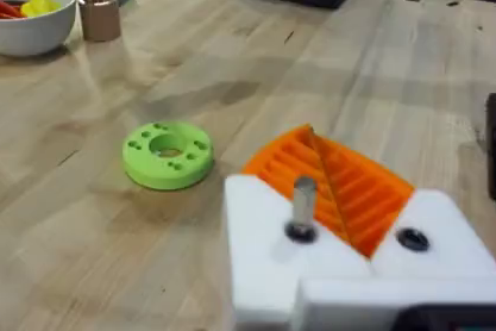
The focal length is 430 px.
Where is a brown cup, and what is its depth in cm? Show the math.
Position in the image: (101, 17)
Endpoints: (81, 20), (119, 14)
Span in the image = √((119 − 81)² + (20 − 14)²) = 38 px
Actual span ≈ 5.8 cm
Depth = focal length × actual span / span in the image = 430 × 5.8 / 38 = 65.6 cm
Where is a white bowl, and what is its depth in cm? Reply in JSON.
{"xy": [22, 37], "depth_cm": 56.8}
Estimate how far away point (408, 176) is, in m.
0.422
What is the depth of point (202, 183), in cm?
41.1
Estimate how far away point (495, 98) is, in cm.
51.8
